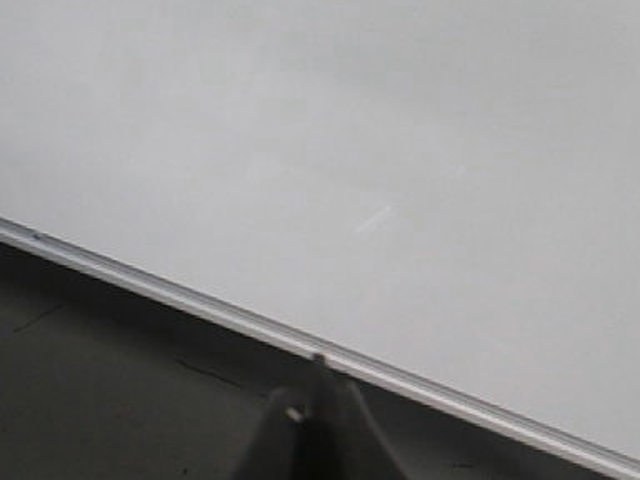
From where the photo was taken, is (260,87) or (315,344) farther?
(315,344)

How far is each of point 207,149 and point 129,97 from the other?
5.4 centimetres

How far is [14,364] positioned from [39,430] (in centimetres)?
11.0

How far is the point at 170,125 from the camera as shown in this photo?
470 millimetres

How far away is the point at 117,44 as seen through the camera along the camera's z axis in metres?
0.455

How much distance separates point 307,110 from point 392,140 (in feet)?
0.160

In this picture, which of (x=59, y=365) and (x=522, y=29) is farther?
(x=59, y=365)

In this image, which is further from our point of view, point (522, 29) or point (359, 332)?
point (359, 332)

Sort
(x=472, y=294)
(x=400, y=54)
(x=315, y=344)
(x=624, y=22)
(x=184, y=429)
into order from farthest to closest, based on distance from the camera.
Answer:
(x=184, y=429), (x=315, y=344), (x=472, y=294), (x=400, y=54), (x=624, y=22)

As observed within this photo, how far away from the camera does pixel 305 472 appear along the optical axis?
8.8cm

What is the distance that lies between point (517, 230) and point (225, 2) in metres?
0.196

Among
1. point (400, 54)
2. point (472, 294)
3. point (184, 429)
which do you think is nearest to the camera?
point (400, 54)

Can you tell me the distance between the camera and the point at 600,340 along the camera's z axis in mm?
457

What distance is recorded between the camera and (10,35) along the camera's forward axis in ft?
1.545

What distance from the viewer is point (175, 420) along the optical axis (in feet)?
3.871

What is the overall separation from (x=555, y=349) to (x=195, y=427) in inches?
31.61

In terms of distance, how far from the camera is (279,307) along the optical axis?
0.505 m

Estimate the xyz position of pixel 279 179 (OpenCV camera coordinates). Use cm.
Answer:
(-2.3, -3.5, 46.6)

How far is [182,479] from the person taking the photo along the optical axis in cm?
114.3

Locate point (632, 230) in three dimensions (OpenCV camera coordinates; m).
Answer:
(0.159, -0.005, 0.424)

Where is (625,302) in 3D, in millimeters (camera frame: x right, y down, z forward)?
(162, 33, 442)

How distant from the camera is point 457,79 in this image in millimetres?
412

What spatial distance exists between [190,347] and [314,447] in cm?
116.2
